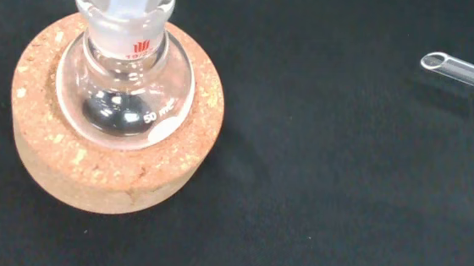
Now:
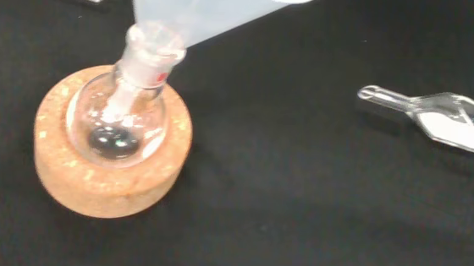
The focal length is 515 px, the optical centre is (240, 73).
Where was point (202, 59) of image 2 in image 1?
[227, 9]
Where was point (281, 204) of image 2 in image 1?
[327, 203]
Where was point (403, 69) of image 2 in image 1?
[468, 32]
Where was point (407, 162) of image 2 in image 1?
out of view
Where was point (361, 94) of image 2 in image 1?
[424, 63]
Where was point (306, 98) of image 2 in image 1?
[355, 64]
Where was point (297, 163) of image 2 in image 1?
[346, 148]
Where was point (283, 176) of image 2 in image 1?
[328, 165]
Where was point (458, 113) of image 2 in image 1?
out of view
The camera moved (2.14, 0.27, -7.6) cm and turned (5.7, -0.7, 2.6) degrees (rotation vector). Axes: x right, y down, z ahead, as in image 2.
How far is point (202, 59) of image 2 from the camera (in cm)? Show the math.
Match in image 1: (227, 9)
Lens distortion: small
With the camera's turn undone = (227, 9) rotated by (-5.7, 0.7, -2.6) degrees = (232, 61)
Parallax in x = 232 - 202 = 30 px
Pixels from centre = 232 - 240 = -8 px
Depth = (focal length * move right - pixels from centre * move ahead) / parallax = (515 * 2.14 - (-8) * (-7.6)) / 30 = (1102.1 - 60.8) / 30 = 1041.3 / 30 = 34.7 cm
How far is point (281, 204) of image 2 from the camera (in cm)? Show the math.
Match in image 1: (327, 203)
Lens distortion: small
With the camera's turn undone = (327, 203) rotated by (-5.7, 0.7, -2.6) degrees = (343, 255)
Parallax in x = 343 - 281 = 62 px
Pixels from centre = 343 - 240 = 103 px
Depth = (focal length * move right - pixels from centre * move ahead) / parallax = (515 * 2.14 - 103 * (-7.6)) / 62 = (1102.1 - (-782.8)) / 62 = 1884.9 / 62 = 30.4 cm
